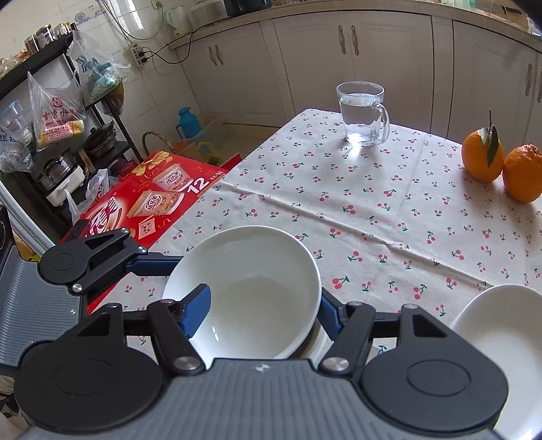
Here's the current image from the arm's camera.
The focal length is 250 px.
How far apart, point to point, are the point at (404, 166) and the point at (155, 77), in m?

1.675

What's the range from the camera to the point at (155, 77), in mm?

1348

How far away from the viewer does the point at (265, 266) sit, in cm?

16.7

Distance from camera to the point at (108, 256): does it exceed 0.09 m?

yes

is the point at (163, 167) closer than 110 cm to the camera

yes

